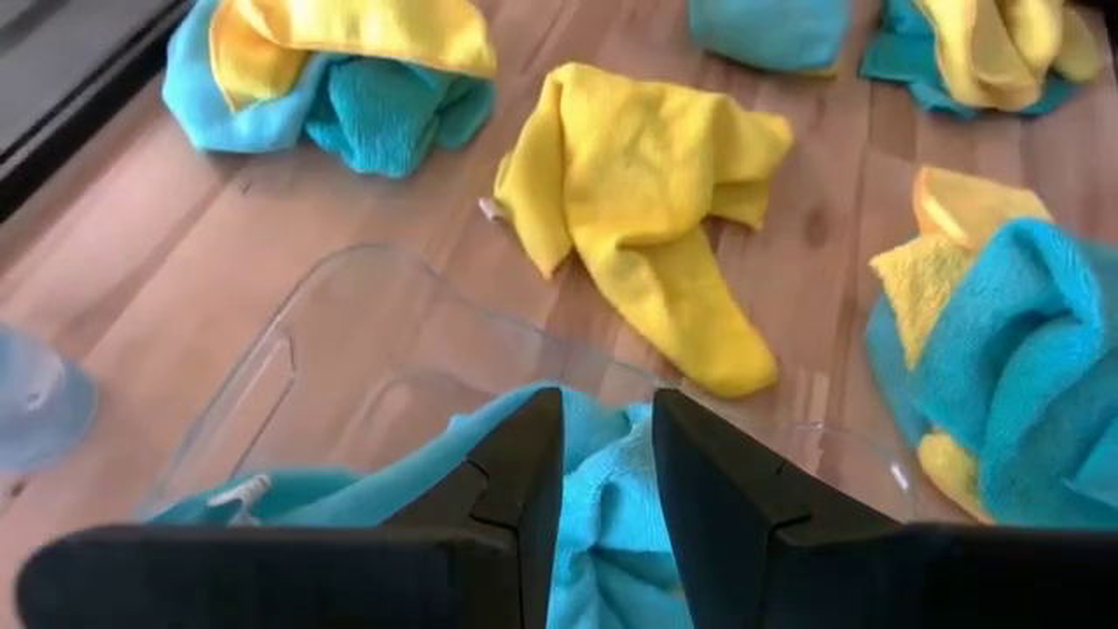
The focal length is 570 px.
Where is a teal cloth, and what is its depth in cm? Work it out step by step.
Pixel: (1010, 383)
Endpoints: (992, 241), (992, 512)
Size in pixels = 512 - 241 = 271 px
Real size ~ 14.7 cm
Distance from the camera = focal length * real size / size in pixels = 570 * 14.7 / 271 = 30.9 cm
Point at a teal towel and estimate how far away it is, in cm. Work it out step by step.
Pixel: (781, 35)
Endpoints: (692, 35), (844, 35)
Size in pixels = 844 - 692 = 152 px
Real size ~ 11.9 cm
Distance from the camera = focal length * real size / size in pixels = 570 * 11.9 / 152 = 44.6 cm
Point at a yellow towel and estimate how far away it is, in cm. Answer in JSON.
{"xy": [641, 156], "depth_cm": 36.3}
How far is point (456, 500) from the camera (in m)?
0.064
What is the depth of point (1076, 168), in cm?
46.4
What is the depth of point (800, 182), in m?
0.421
